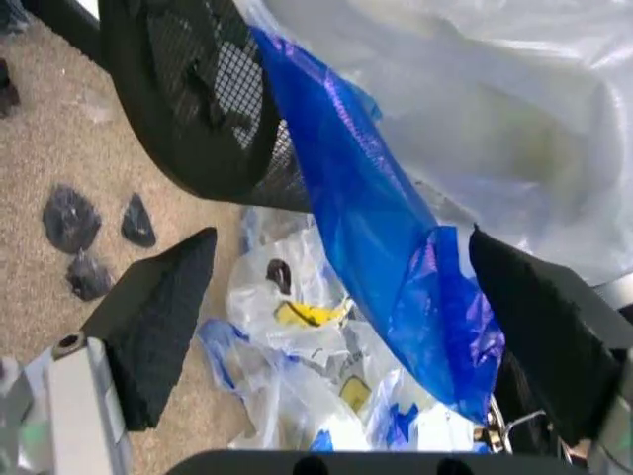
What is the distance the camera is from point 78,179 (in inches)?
15.64

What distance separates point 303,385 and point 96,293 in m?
0.326

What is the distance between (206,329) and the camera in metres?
0.508

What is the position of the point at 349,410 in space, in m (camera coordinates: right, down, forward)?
(0.062, 0.228, 0.572)

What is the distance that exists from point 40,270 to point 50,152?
0.109 m

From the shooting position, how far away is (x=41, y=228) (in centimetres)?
35.0

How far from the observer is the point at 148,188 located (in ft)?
1.613

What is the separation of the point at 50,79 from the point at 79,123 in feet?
0.148

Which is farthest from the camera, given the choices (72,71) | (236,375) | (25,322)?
(236,375)

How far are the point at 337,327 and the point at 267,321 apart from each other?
5.14 inches

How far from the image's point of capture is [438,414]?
2.192 feet

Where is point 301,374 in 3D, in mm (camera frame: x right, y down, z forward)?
(-24, 174, 552)

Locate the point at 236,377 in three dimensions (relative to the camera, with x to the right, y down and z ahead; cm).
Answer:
(-13.2, 17.3, 53.9)

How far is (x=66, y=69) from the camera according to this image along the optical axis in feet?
1.349

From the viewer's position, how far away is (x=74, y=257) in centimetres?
37.4

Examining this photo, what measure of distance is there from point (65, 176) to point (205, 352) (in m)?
0.265

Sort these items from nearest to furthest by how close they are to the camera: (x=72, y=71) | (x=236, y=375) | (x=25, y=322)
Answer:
(x=25, y=322)
(x=72, y=71)
(x=236, y=375)

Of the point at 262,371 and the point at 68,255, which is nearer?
the point at 68,255

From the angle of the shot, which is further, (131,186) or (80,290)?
(131,186)

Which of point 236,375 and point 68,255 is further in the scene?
point 236,375

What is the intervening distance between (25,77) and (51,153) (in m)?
0.068

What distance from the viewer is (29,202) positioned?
345 mm

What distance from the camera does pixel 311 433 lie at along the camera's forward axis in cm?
53.0
